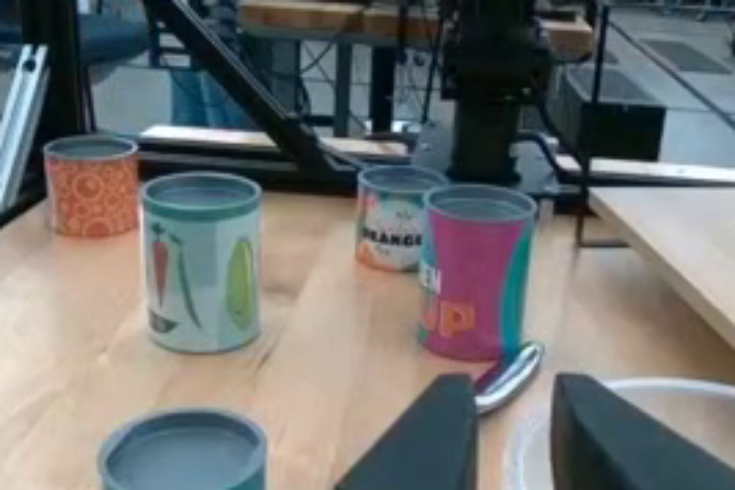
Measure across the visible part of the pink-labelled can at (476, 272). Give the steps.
Actual span: about 5.9 cm
Edges: (419, 268), (526, 277)
Span in the image = sqrt((526 - 419)^2 + (277 - 268)^2) = 107 px
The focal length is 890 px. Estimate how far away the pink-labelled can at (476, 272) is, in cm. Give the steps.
Depth = focal length * actual span / span in the image = 890 * 5.9 / 107 = 49.1 cm
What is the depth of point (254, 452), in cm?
35.6
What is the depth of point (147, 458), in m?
0.355
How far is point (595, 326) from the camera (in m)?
0.559
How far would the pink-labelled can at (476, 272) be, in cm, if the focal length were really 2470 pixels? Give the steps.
Depth = focal length * actual span / span in the image = 2470 * 5.9 / 107 = 136.2 cm
